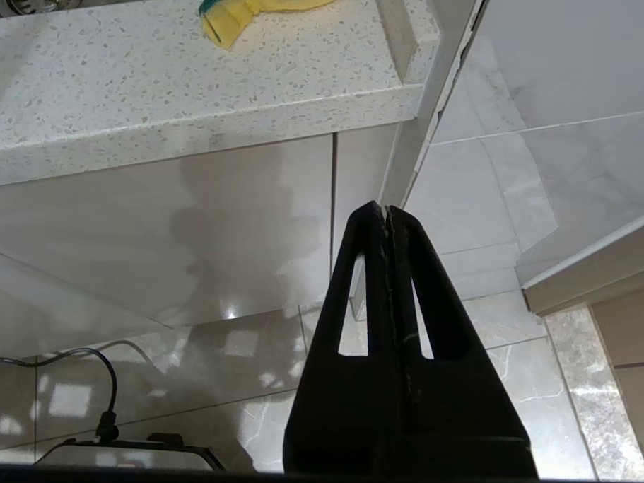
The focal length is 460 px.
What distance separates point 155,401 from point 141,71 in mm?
747

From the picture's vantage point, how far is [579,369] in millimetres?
873

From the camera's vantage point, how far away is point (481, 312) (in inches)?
36.68

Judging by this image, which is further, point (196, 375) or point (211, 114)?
point (196, 375)

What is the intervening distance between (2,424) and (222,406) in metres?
0.411

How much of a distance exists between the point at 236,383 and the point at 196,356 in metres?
0.094

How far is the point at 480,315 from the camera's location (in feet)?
3.053

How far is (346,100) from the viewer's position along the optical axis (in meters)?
0.271

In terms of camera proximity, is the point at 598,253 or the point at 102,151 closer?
the point at 102,151

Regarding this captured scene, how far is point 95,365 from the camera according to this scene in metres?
0.898

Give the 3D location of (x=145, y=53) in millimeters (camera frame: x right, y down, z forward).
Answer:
(-108, -115, 282)

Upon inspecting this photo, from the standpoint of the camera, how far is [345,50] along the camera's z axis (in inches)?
10.83

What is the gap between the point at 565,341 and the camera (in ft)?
2.927

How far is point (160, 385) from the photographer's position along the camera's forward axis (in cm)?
87.9

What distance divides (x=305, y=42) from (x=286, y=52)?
14 mm

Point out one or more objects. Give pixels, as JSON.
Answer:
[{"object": "sponge", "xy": [267, 0]}]

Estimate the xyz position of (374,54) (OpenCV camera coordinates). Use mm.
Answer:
(32, -112, 272)
